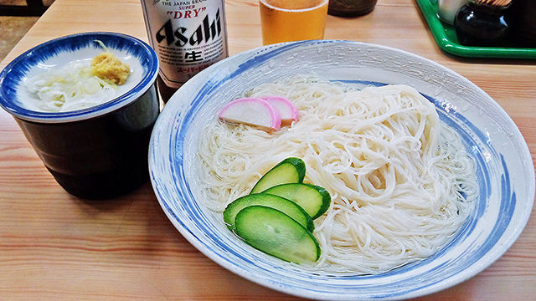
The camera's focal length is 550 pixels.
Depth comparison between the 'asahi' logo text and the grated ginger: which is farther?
'asahi' logo text
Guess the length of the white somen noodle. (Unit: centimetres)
20.5
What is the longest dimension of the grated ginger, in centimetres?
2.6
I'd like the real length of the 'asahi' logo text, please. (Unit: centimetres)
5.1
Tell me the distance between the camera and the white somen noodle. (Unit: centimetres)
40.9
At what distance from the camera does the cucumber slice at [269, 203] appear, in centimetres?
34.9
